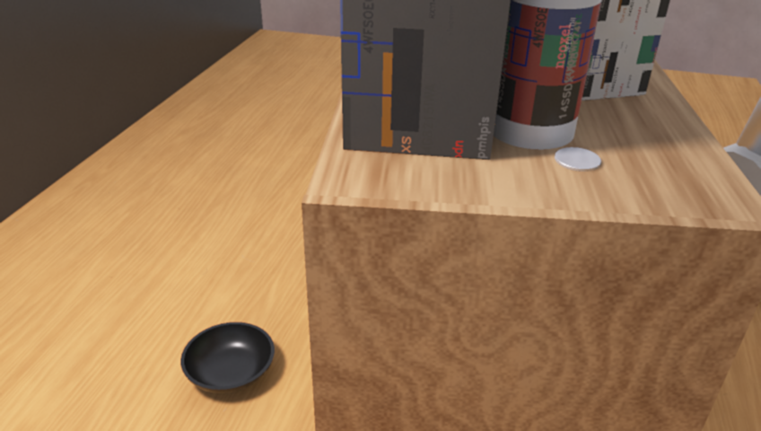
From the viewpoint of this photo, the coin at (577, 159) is 36.9 centimetres away.
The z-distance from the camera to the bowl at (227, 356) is 58.0 centimetres.
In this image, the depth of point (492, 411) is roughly 40.2 centimetres.
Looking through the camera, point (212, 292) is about 66.0 centimetres away.
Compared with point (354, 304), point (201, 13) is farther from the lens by 76.8 centimetres.
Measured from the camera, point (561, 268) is 33.7 centimetres away.
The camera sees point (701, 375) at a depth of 37.0 centimetres.
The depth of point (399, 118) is 36.2 centimetres.
